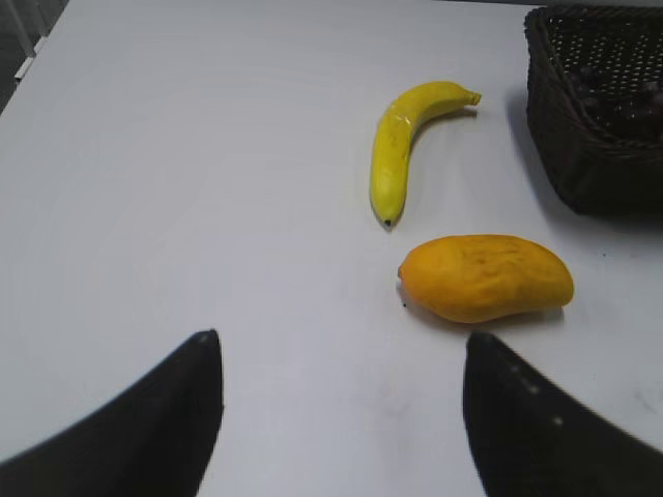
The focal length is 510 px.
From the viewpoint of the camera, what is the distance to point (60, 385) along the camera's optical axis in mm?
343

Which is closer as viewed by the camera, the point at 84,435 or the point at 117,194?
the point at 84,435

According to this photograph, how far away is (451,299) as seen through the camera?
1.147ft

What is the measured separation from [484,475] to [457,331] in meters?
0.279

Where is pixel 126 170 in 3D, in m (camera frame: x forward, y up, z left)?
(0.461, 0.058, 0.187)

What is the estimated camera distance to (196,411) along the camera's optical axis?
10.0 cm

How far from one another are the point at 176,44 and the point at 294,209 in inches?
10.92

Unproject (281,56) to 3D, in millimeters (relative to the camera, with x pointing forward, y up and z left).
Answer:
(572, 199, 60)

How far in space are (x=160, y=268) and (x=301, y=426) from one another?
0.545ft

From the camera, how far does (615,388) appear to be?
35.7 centimetres

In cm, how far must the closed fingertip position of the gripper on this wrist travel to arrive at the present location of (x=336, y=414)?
23.5

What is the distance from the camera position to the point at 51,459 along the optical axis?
0.070 m

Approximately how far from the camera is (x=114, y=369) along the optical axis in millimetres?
351

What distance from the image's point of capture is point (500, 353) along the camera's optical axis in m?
0.104

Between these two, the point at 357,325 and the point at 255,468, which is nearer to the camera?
the point at 255,468

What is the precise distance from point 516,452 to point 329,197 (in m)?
0.371

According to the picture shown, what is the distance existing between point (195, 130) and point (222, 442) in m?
0.296

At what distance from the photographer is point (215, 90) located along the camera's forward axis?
1.750 ft

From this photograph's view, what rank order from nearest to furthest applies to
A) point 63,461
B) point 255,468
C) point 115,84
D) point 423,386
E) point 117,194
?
point 63,461 → point 255,468 → point 423,386 → point 117,194 → point 115,84

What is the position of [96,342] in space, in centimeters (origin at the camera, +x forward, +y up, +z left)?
(36.2, -7.6, 16.8)

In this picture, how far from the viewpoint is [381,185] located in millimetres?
427

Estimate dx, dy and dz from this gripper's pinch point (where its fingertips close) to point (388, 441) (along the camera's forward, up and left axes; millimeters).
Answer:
(209, -101, -33)

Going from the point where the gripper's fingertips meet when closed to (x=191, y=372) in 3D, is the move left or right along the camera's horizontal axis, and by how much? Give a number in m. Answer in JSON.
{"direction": "left", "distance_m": 0.030}

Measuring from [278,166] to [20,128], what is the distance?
25.1cm

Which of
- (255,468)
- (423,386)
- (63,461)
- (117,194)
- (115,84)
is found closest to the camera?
(63,461)

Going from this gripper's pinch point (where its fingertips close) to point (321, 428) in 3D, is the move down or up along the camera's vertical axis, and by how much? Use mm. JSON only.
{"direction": "down", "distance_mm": 94}

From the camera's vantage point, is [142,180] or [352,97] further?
[352,97]
